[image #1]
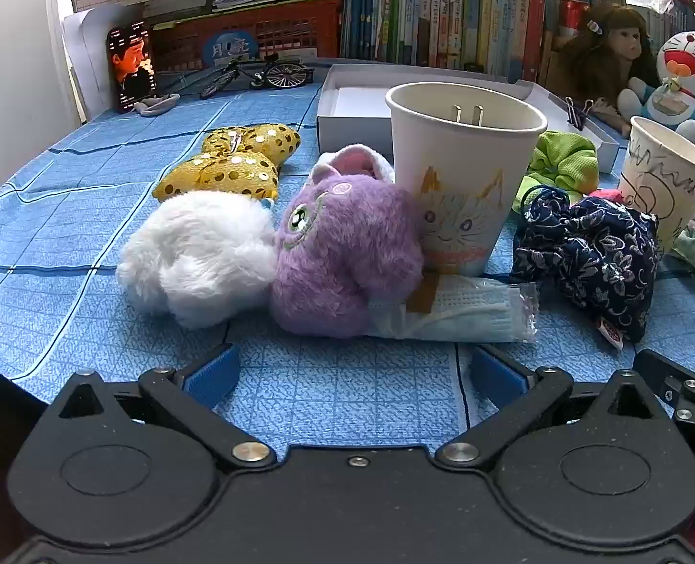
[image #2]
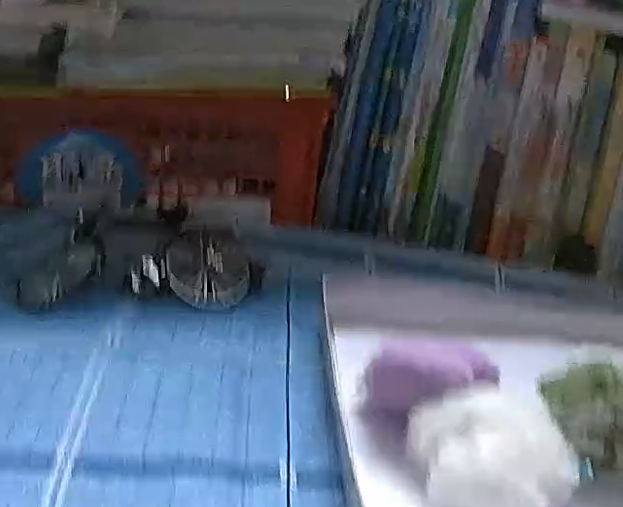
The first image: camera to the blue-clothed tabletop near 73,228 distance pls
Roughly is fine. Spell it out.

Twenty-three centimetres

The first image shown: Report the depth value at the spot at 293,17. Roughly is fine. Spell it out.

Forty-six centimetres

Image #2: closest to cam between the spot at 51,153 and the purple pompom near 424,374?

The purple pompom near 424,374

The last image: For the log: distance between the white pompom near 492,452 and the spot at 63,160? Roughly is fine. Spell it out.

Forty centimetres

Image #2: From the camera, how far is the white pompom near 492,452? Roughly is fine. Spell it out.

Thirty-one centimetres

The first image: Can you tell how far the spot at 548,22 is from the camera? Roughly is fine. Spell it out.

Forty-four centimetres

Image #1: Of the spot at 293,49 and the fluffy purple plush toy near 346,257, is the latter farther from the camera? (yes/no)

No

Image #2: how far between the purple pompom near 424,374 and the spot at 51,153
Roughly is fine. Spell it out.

Thirty-six centimetres

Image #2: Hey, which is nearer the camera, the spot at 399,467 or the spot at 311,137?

The spot at 399,467

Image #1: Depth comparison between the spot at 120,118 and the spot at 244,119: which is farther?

The spot at 120,118

